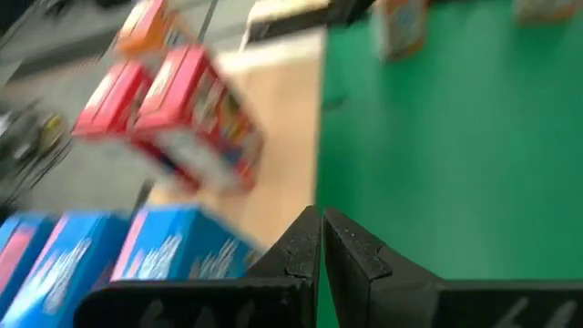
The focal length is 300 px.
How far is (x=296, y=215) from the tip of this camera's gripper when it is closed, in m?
0.162

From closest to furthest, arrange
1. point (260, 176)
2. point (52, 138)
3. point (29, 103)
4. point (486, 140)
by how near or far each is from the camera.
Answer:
1. point (260, 176)
2. point (486, 140)
3. point (52, 138)
4. point (29, 103)

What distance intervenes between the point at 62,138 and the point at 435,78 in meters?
2.841

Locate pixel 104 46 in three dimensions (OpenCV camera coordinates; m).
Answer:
(-1.956, -1.245, 3.009)

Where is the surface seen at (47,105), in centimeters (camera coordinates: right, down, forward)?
(-231.0, -57.8, 273.6)

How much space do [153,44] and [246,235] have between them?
0.211 m

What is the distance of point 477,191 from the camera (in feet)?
1.217

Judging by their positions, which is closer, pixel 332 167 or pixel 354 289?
pixel 354 289

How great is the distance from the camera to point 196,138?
22.2cm

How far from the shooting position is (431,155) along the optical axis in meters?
0.418

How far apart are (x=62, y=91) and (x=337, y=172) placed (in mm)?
3342

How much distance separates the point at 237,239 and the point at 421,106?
0.393 meters

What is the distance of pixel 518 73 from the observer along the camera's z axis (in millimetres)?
440

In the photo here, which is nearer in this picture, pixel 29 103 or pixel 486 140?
pixel 486 140

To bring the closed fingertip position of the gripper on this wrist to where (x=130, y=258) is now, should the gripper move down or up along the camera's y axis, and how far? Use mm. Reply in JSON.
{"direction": "down", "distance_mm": 26}

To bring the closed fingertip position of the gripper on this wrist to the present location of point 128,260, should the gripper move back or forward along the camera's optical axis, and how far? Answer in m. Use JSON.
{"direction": "forward", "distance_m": 0.035}

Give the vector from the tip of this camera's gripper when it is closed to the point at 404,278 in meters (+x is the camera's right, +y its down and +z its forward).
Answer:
(0.012, 0.003, -0.051)

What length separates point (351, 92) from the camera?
0.527 m

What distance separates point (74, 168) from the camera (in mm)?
2113

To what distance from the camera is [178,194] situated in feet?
1.071

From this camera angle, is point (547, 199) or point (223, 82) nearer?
point (223, 82)

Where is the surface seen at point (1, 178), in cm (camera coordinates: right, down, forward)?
(-234.4, 9.1, 234.1)

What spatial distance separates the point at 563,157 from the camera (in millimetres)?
359

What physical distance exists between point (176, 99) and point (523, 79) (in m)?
0.485

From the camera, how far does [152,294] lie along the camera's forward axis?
3.5 cm

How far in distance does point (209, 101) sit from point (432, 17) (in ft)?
1.711

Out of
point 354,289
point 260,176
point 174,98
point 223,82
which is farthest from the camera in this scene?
point 260,176
